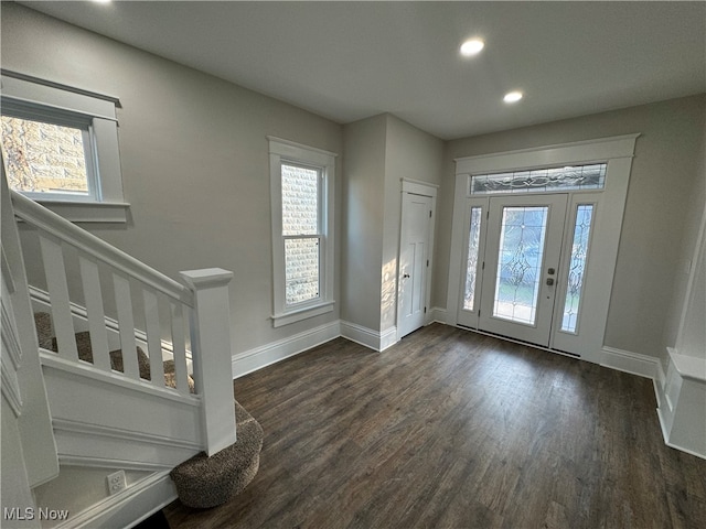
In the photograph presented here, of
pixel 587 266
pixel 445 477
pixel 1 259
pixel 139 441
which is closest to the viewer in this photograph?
pixel 1 259

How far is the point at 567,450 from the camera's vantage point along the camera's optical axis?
194 centimetres

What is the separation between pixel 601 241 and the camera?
3033 mm

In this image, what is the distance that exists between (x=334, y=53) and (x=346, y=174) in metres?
1.53

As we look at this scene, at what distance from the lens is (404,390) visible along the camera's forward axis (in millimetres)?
2611

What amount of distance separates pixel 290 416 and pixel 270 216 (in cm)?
190

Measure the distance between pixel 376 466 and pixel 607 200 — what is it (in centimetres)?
350

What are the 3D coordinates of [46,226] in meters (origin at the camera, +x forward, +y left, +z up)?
(1.12, 1.25, 0.16)

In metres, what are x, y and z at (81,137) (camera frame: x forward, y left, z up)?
(1.93, 1.90, 0.89)

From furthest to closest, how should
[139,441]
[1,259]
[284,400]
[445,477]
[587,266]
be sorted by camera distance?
[587,266]
[284,400]
[445,477]
[139,441]
[1,259]

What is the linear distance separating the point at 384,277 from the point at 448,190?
71.8 inches

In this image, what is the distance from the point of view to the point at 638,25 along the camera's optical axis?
1676 millimetres

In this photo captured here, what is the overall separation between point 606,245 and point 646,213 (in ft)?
1.43

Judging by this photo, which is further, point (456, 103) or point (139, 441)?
point (456, 103)

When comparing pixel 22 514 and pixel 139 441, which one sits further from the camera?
pixel 139 441

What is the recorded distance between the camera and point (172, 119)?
7.27ft

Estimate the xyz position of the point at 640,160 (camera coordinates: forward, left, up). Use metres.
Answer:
(2.79, -2.92, 1.06)

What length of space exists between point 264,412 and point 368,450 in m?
0.93

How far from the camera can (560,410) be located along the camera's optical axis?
235cm

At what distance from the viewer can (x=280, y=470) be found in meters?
1.77

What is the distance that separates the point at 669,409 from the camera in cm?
212

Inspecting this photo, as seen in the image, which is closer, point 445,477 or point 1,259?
point 1,259

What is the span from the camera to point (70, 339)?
121 cm
